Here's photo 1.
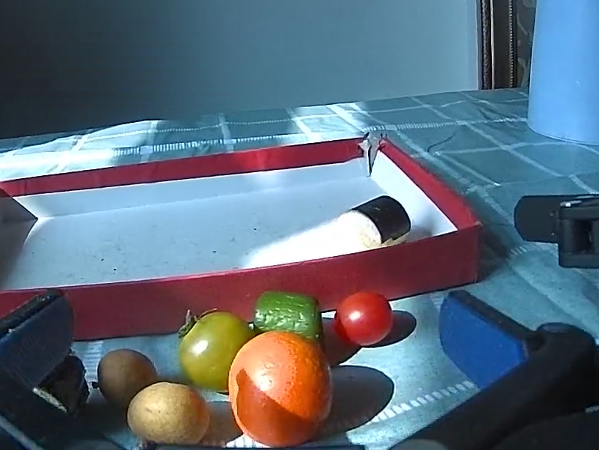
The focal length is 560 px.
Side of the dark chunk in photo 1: left.
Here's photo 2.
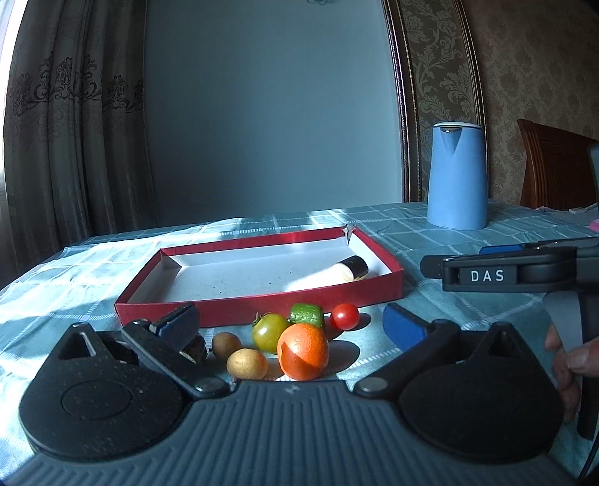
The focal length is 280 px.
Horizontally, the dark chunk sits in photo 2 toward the left.
